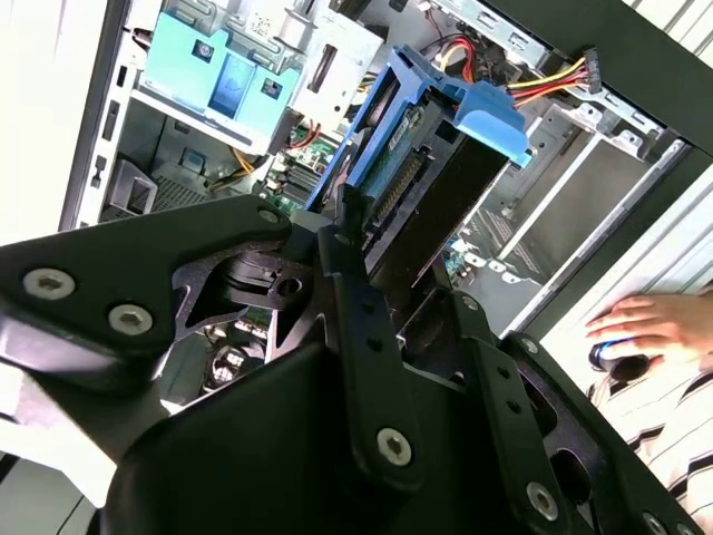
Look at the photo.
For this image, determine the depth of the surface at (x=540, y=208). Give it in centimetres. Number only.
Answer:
31.3
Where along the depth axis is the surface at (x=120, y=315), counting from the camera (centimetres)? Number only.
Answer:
6.9
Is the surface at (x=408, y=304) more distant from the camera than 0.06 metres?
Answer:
Yep.
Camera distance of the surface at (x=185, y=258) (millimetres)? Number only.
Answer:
85
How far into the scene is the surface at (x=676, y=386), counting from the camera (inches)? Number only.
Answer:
27.9
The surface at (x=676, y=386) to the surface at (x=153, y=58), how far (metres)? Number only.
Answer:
0.847
